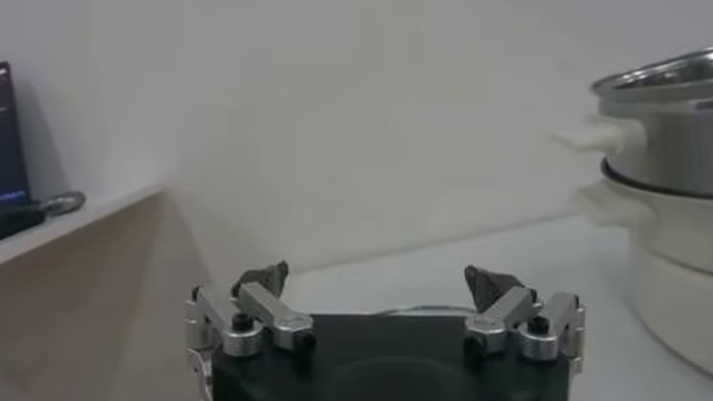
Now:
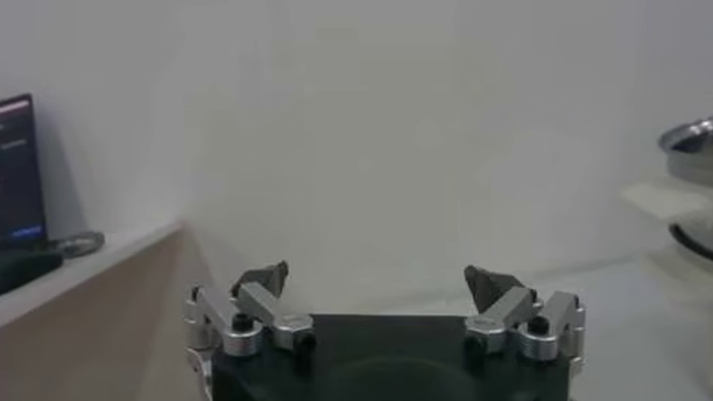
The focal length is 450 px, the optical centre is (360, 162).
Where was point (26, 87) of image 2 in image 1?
[3, 57]
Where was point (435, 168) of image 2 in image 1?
[403, 127]
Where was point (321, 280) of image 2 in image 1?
[297, 237]
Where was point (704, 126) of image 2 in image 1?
[635, 75]
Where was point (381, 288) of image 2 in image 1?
[354, 243]
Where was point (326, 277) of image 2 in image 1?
[302, 234]
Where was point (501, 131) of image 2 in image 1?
[464, 90]
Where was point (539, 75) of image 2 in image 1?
[500, 36]
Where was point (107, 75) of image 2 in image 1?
[83, 42]
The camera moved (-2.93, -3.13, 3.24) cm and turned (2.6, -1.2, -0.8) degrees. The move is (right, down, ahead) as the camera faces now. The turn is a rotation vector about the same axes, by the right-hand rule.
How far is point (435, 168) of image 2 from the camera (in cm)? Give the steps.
Match in image 1: (403, 127)
Lens distortion: small
Corrected for the turn = (403, 127) rotated by (-2.6, 1.2, 0.8) degrees = (413, 148)
Disparity in x = 413 - 435 = -22 px
Pixels from centre = 413 - 360 = 53 px
Depth = (focal length * move right - pixels from centre * move ahead) / disparity = (450 * (-2.93) - 53 * 3.24) / (-22) = (-1318.5 - 171.72) / (-22) = -1490.22 / (-22) = 67.7 cm
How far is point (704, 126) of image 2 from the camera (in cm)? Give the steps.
Match in image 1: (635, 75)
Lens distortion: small
Corrected for the turn = (635, 75) rotated by (-2.6, 1.2, 0.8) degrees = (647, 99)
Disparity in x = 647 - 704 = -57 px
Pixels from centre = 647 - 360 = 287 px
Depth = (focal length * move right - pixels from centre * move ahead) / disparity = (450 * (-2.93) - 287 * 3.24) / (-57) = (-1318.5 - 929.88) / (-57) = -2248.38 / (-57) = 39.4 cm
